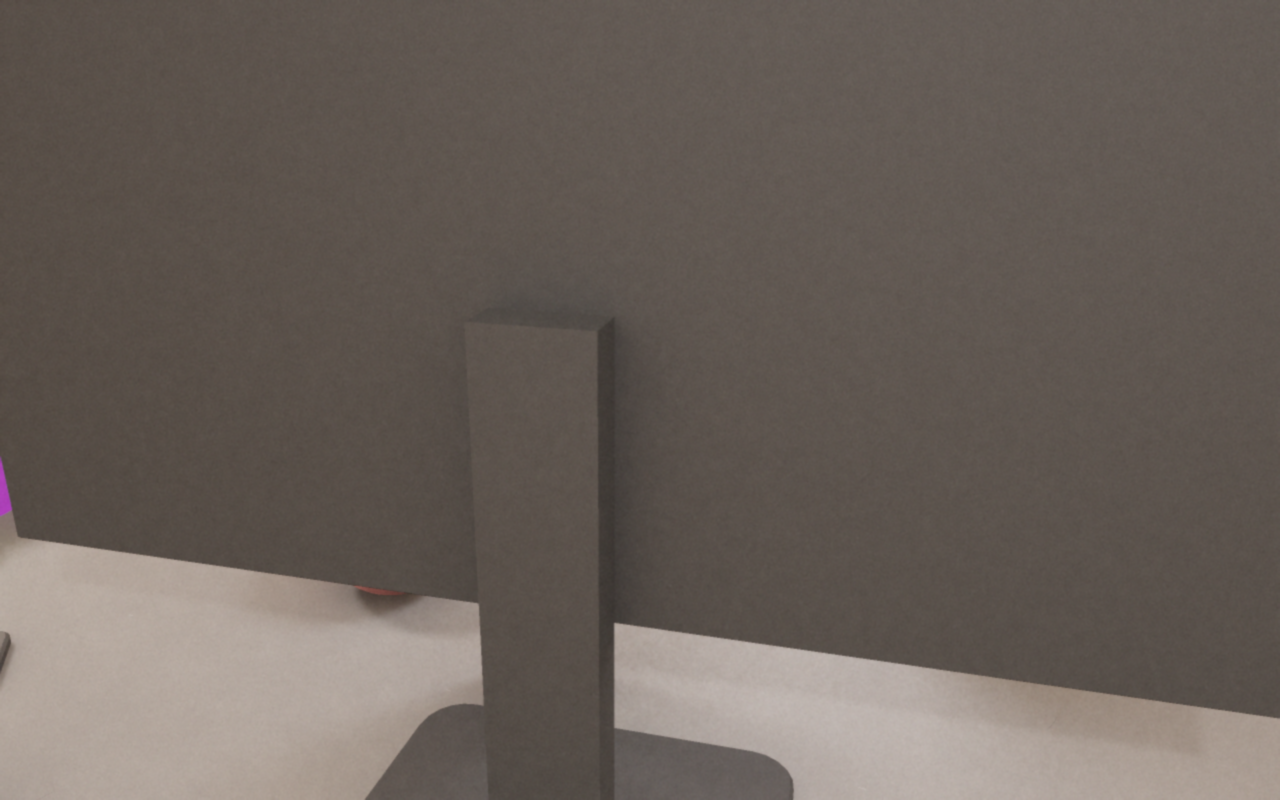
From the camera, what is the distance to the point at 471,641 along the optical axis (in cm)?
67.1

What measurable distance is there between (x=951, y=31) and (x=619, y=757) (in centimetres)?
40.7

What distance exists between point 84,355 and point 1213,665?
1.700 feet

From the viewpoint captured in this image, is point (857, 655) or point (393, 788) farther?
point (393, 788)

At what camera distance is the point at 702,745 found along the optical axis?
55.4cm

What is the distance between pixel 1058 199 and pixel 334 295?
0.295 meters

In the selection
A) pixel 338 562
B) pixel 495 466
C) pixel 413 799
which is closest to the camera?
pixel 495 466

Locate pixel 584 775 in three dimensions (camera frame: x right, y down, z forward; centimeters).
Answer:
(-2.5, 17.1, 44.1)

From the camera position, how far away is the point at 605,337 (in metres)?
0.384

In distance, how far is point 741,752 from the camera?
21.60 inches

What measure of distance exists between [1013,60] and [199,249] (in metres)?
0.345

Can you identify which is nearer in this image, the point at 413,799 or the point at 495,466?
the point at 495,466

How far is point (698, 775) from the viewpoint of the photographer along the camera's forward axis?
1.740ft

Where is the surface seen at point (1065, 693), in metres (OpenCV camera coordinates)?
(0.273, 0.188, 0.621)

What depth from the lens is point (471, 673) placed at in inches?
25.02

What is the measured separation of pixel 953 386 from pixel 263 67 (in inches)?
12.11

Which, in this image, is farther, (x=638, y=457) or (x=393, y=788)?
(x=393, y=788)

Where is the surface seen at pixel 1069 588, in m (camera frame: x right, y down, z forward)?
(0.171, 0.075, 0.385)

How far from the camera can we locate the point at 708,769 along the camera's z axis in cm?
53.5

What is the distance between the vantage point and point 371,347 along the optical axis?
16.90 inches

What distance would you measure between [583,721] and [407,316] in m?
0.195

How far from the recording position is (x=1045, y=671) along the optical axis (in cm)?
39.9

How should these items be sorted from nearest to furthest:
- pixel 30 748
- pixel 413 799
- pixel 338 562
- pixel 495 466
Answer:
pixel 495 466 → pixel 338 562 → pixel 413 799 → pixel 30 748
